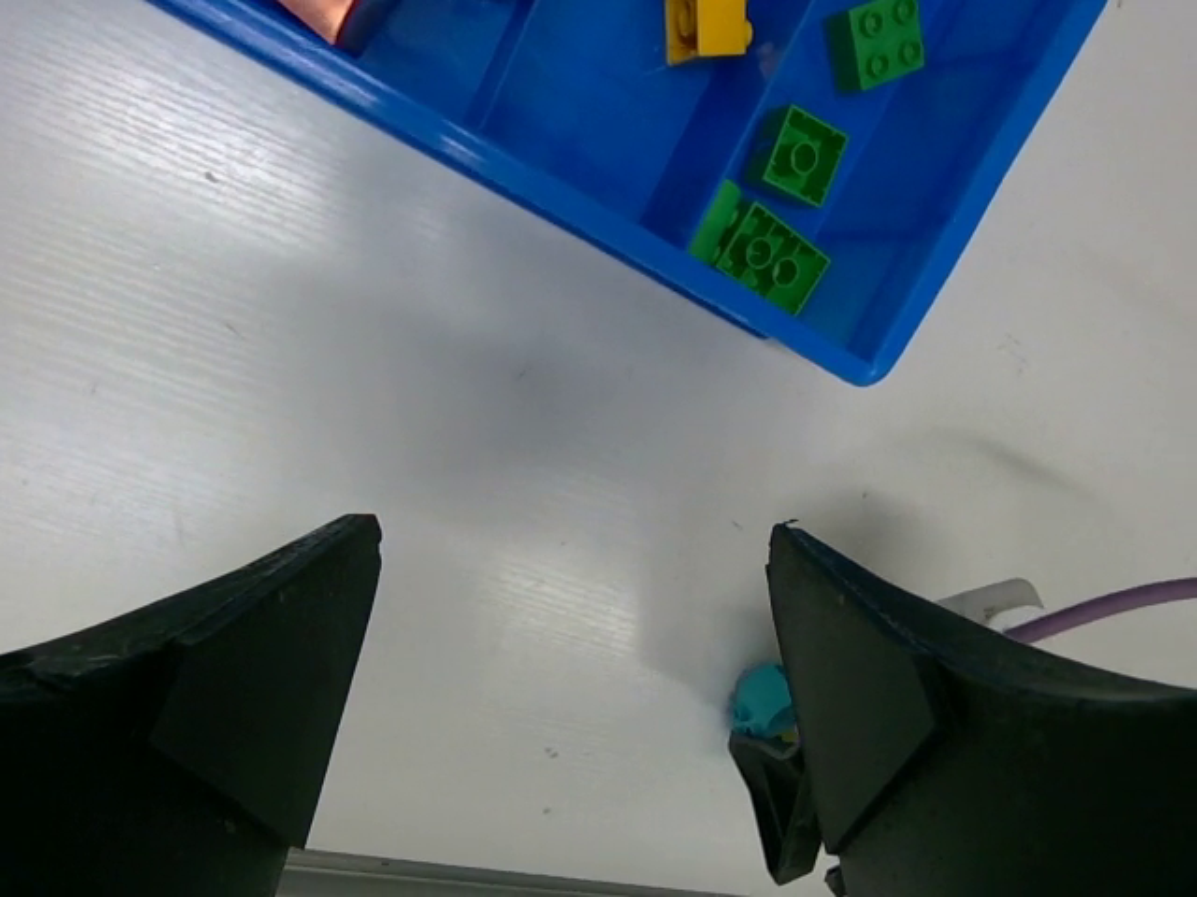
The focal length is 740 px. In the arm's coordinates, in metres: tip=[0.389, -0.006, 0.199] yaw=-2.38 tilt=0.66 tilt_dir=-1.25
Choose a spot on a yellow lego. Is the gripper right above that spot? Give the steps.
Yellow lego: pixel (700, 27)
Going straight down, the gripper lands at: (454, 373)
Error right in the image ≈ 0.091 m
Error up in the image ≈ 0.132 m
Image right, in the arm's axes = (cos(yaw), sin(yaw)) = (cos(-2.38), sin(-2.38)) = (-0.724, -0.690)
Image up, in the arm's axes = (-sin(yaw), cos(yaw)) = (0.690, -0.724)
Move = error right * image right + error up * image up = 0.091 * (-0.724, -0.690) + 0.132 * (0.690, -0.724) = (0.025, -0.158) m
Target = tip + move = (0.389, -0.006) + (0.025, -0.158) = (0.414, -0.164) m
Length of the move = sqrt(0.025^2 + (-0.158)^2) = 0.160 m
Lined up (within 0.02 m)? 0.160 >= 0.02, so no
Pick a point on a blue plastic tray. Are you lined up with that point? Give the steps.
Blue plastic tray: pixel (554, 101)
Going straight down, the gripper lands at: (454, 373)
Error right in the image ≈ 0.043 m
Error up in the image ≈ 0.108 m
Image right, in the arm's axes = (cos(yaw), sin(yaw)) = (cos(-2.38), sin(-2.38)) = (-0.724, -0.690)
Image up, in the arm's axes = (-sin(yaw), cos(yaw)) = (0.690, -0.724)
Move = error right * image right + error up * image up = 0.043 * (-0.724, -0.690) + 0.108 * (0.690, -0.724) = (0.043, -0.108) m
Target = tip + move = (0.389, -0.006) + (0.043, -0.108) = (0.432, -0.114) m
Length of the move = sqrt(0.043^2 + (-0.108)^2) = 0.116 m
Lined up (within 0.02 m)? 0.116 >= 0.02, so no
